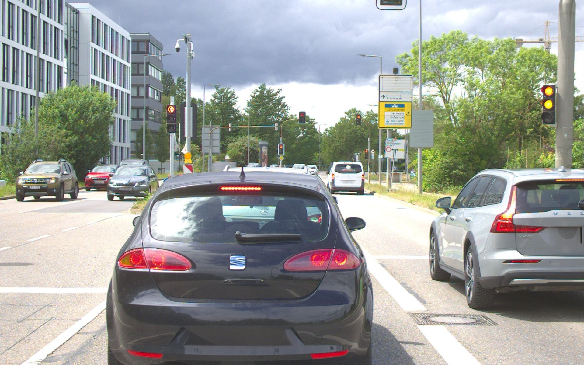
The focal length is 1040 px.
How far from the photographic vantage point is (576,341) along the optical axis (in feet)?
30.2

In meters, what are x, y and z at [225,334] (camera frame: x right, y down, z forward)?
(-0.39, 0.94, 6.31)

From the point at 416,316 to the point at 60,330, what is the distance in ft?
11.6

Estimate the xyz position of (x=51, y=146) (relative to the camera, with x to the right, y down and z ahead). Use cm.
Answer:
(-1197, -162, 5221)

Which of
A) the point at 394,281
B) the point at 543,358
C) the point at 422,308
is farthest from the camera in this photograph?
the point at 394,281

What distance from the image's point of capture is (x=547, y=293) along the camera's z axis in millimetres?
10267

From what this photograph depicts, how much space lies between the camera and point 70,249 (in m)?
18.1

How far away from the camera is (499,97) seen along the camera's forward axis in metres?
78.2

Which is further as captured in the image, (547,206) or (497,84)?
(497,84)

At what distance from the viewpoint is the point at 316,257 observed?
637 centimetres

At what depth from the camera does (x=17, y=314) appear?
10.6 meters

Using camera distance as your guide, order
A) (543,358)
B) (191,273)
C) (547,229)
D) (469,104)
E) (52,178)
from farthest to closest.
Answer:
(469,104)
(52,178)
(547,229)
(543,358)
(191,273)

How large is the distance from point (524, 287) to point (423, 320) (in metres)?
1.05

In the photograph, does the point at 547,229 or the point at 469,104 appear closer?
the point at 547,229

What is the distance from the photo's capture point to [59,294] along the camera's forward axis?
12.0 metres

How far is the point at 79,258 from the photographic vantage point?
16.5 m

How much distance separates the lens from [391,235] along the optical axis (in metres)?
22.8

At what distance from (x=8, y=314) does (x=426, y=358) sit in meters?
4.49

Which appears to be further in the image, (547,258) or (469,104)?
(469,104)

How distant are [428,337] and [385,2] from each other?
13485 mm

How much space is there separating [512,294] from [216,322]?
5239mm

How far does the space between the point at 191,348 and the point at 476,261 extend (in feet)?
18.3

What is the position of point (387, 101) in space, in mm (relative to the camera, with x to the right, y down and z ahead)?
(6309, -4955, 67232)
